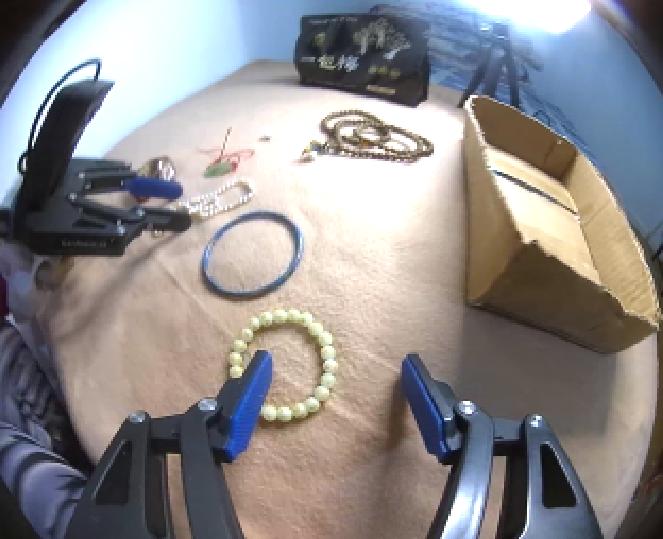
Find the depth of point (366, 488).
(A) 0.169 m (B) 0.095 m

B

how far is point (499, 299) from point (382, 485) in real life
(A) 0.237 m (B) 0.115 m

B

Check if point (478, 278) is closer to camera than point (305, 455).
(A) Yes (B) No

B

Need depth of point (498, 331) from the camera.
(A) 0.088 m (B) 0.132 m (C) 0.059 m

B

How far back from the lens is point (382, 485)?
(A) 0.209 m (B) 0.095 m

B

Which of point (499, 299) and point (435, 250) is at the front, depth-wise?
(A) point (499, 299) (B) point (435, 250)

A

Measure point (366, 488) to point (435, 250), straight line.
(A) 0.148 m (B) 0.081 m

A

